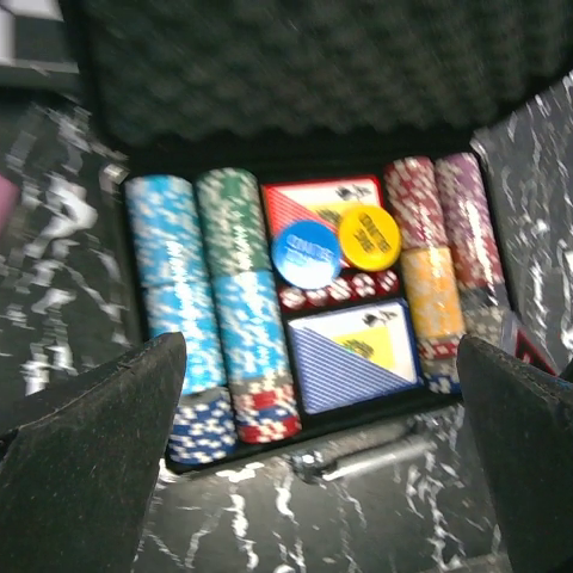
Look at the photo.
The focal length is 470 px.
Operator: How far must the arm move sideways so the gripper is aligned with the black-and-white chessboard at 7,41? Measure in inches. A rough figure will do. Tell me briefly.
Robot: Looks like 8 inches to the left.
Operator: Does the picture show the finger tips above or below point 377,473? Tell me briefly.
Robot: In the picture, the finger tips are above point 377,473.
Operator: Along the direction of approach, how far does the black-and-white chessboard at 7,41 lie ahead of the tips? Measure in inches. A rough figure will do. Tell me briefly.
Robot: 9 inches.
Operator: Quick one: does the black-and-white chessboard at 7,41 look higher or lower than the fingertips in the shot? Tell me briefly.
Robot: The black-and-white chessboard at 7,41 is higher in the shot.
